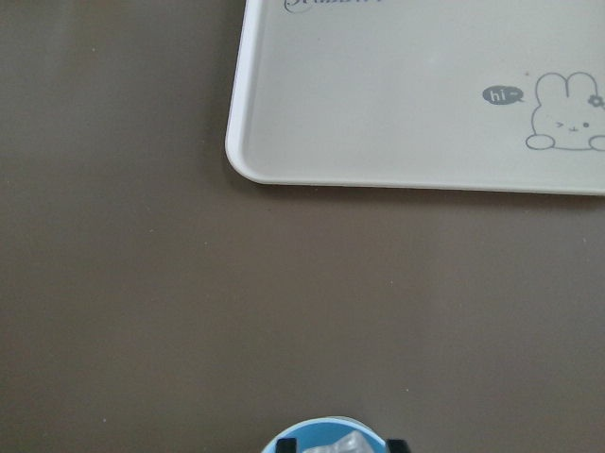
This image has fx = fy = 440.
Euclidean the spot at (273, 257)–the spot at (433, 26) (centimeters) = 22.1
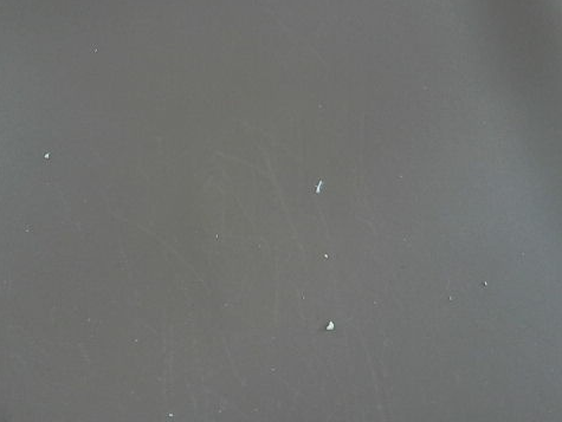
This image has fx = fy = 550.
Euclidean the spot at (316, 147)–the spot at (406, 103) (centimeters) = 5.6
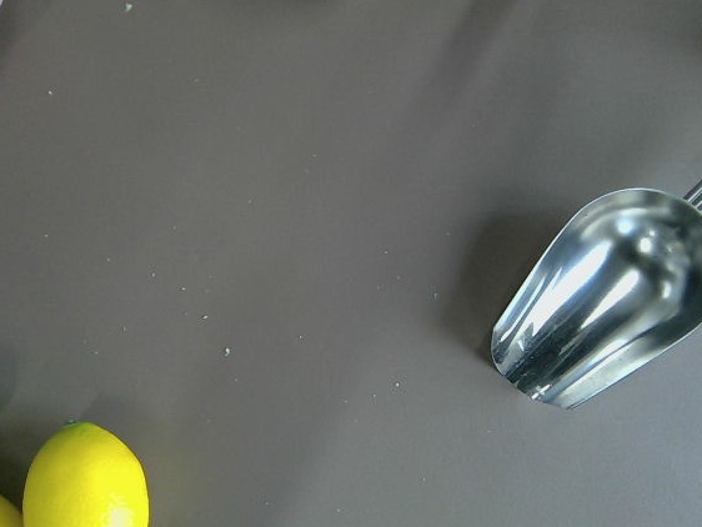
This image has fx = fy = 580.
Euclidean the spot at (499, 294)–the spot at (485, 408) (centimeters) = 7.6
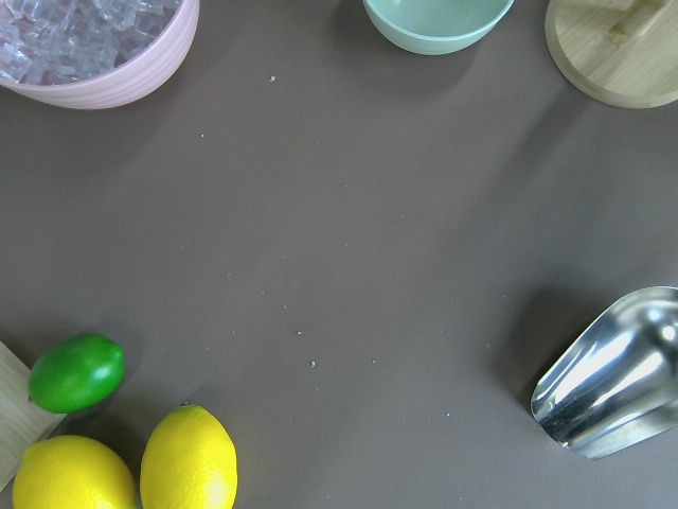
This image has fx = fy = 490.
Euclidean the spot at (603, 75)–the spot at (200, 477) (centimeters) = 45.7
